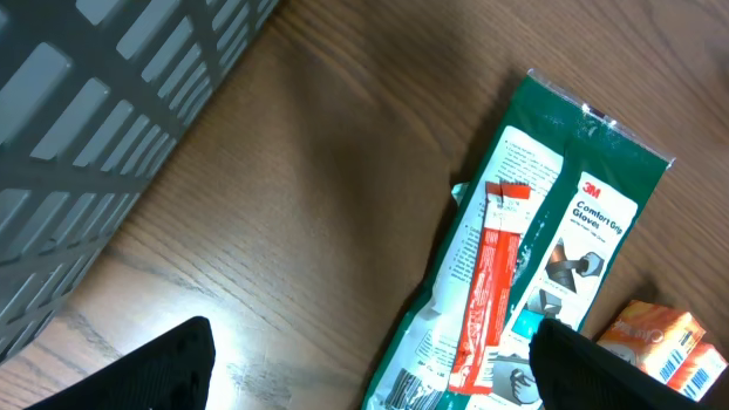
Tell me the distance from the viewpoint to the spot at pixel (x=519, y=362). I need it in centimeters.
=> About 28.1 cm from the camera.
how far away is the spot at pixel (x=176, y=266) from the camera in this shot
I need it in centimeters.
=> Approximately 26.0 cm.
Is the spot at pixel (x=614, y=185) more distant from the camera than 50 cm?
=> no
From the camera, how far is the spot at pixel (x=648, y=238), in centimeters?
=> About 34.0 cm from the camera.
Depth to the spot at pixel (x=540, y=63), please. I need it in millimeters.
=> Close to 324 mm.
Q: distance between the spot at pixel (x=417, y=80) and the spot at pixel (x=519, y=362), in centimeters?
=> Straight line: 22.9 cm.
